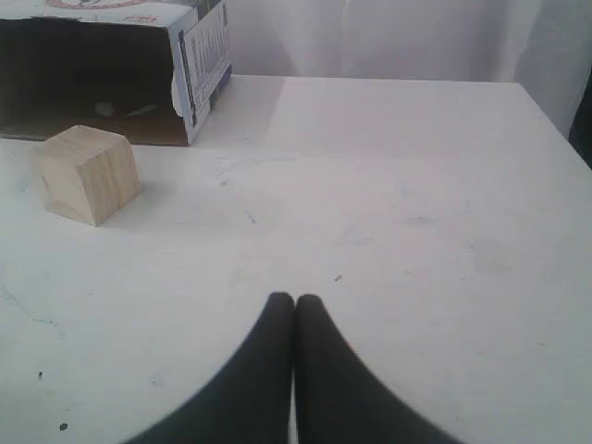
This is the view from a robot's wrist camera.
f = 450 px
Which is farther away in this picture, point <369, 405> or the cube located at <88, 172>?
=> The cube located at <88, 172>
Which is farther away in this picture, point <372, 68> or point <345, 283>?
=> Point <372, 68>
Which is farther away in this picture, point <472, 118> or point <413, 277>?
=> Point <472, 118>
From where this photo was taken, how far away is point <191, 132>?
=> 0.523m
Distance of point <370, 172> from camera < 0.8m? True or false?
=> True
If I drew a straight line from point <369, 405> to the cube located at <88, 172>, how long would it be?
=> 0.361m
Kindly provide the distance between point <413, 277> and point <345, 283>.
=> 0.052m
